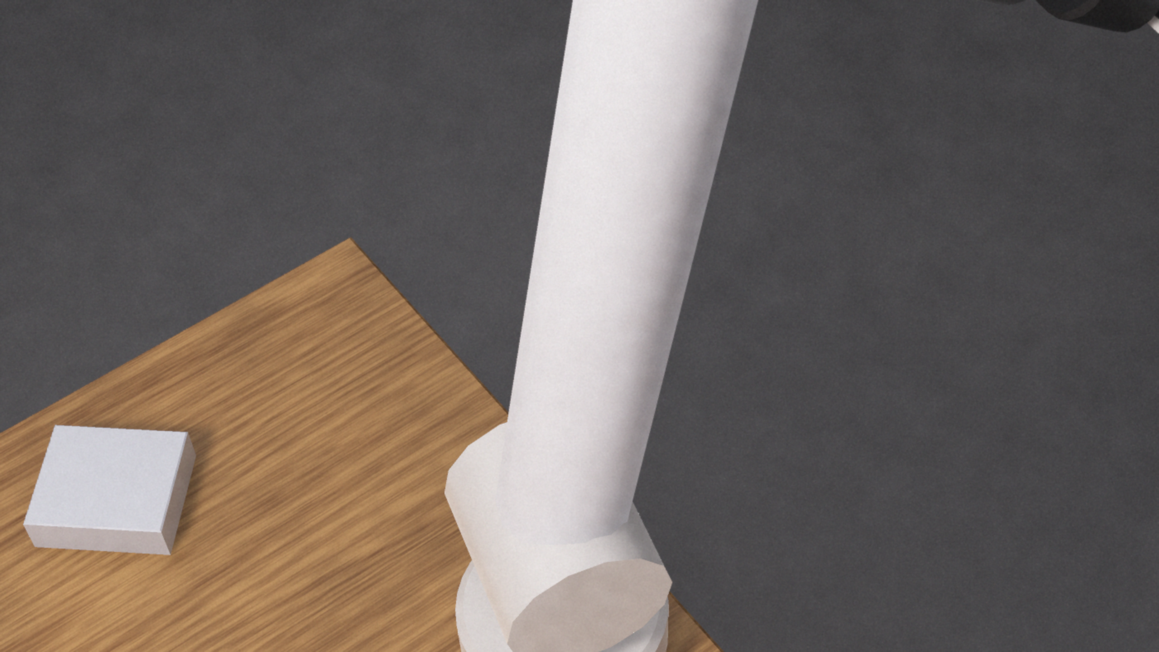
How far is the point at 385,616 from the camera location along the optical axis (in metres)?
0.91

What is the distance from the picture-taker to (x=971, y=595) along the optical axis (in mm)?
1685

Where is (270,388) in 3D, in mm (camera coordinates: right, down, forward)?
(-169, 34, 999)

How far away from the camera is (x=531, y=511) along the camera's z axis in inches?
30.28

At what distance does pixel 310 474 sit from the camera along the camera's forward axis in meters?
0.96

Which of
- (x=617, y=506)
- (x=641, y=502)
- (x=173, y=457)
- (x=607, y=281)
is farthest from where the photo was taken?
(x=641, y=502)

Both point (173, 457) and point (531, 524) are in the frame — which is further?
point (173, 457)

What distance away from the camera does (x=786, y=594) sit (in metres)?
1.69

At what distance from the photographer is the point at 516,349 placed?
1878mm

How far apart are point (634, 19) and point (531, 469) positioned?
0.24m

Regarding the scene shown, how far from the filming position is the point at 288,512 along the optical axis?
94.9 cm

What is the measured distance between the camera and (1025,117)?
2.06 m

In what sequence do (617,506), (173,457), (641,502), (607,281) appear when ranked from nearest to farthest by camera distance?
1. (607,281)
2. (617,506)
3. (173,457)
4. (641,502)

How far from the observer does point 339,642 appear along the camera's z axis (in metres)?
0.90

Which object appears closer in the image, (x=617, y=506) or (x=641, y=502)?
(x=617, y=506)

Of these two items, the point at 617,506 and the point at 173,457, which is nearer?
the point at 617,506

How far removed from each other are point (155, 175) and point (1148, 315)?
3.556 feet

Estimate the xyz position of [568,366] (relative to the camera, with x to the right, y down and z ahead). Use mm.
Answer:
(-4, 15, 696)

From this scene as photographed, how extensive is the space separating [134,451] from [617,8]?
477 millimetres

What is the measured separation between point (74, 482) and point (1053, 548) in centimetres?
105.5

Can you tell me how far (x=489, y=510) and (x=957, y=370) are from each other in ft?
3.68

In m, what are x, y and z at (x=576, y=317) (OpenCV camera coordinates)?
(-0.001, -0.003, 0.675)

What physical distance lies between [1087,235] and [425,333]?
1.12m
